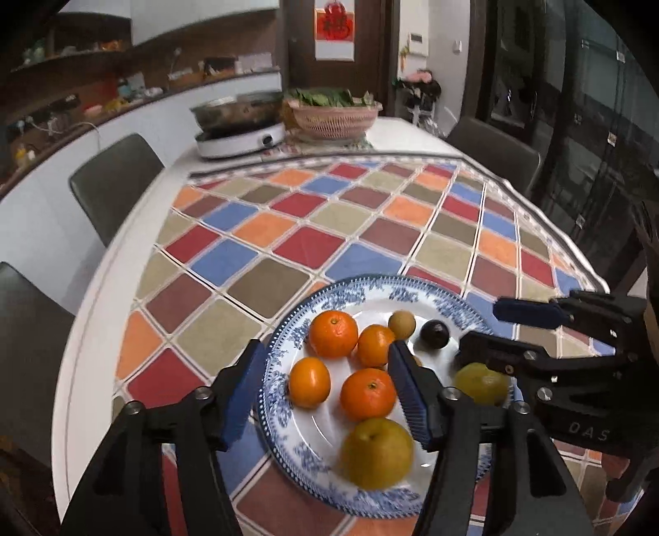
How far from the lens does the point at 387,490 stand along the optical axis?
0.408ft

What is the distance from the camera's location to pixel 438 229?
0.334 m

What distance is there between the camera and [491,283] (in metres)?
0.266

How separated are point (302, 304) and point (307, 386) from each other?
0.273ft

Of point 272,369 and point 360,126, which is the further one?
point 360,126

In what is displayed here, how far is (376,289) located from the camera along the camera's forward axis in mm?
245

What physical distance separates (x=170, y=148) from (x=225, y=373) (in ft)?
6.275

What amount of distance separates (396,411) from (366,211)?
0.909 ft

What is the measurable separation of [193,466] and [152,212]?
1.602ft

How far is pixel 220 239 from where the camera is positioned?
1.051ft

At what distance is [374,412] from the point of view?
0.144 m

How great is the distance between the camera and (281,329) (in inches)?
8.34

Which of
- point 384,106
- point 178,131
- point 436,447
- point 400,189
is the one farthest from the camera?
point 384,106

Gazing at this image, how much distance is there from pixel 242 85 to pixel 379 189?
1533 mm

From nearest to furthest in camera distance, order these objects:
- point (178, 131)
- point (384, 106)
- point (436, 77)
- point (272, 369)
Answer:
point (272, 369) → point (178, 131) → point (436, 77) → point (384, 106)

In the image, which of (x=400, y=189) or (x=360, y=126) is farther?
(x=360, y=126)

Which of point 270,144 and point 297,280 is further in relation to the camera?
point 270,144

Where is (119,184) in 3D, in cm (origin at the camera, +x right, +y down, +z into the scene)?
(-57.9, -26.8, 49.0)

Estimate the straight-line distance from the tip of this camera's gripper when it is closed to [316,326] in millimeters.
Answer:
64

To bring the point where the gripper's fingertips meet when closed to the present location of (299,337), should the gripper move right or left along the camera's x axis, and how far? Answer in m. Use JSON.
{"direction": "left", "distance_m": 0.023}

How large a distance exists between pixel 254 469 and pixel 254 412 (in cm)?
4.7

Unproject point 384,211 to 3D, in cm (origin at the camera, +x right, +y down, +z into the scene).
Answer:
(8.6, -10.3, 36.3)

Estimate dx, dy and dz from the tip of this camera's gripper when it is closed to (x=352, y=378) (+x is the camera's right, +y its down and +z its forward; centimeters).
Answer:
(1.8, 3.3, 3.6)

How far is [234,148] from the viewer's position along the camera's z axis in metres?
0.511

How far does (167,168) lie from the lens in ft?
1.818

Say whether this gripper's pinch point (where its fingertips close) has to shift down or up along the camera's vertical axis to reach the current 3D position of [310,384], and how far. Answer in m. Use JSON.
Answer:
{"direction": "down", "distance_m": 0.037}

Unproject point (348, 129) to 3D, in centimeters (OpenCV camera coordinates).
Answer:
(5.2, -36.9, 54.0)
